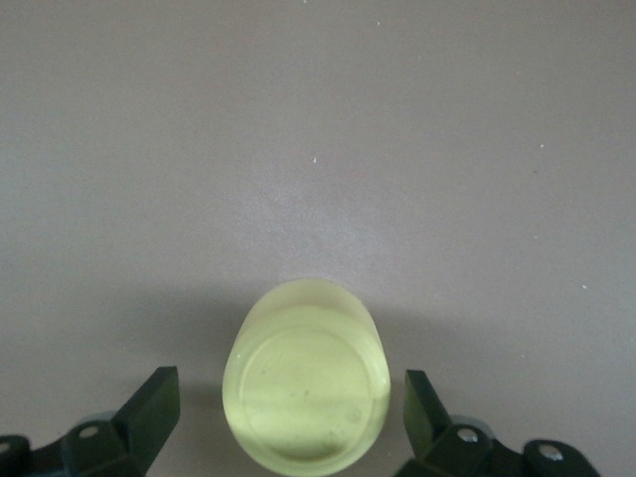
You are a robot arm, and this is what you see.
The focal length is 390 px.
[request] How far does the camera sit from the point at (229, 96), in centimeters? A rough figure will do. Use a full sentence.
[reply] From the lens, the point at (229, 96) is about 22 centimeters away.
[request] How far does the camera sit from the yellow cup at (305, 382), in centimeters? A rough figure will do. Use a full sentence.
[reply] From the lens, the yellow cup at (305, 382) is about 13 centimeters away.
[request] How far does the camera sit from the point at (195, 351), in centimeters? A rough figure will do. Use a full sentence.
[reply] From the lens, the point at (195, 351) is about 21 centimeters away.
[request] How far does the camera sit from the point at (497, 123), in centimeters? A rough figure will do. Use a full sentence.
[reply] From the lens, the point at (497, 123) is about 22 centimeters away.
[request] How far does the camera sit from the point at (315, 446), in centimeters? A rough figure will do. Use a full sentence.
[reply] From the lens, the point at (315, 446) is about 12 centimeters away.
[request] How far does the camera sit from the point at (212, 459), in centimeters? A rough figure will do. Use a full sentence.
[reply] From the lens, the point at (212, 459) is about 20 centimeters away.
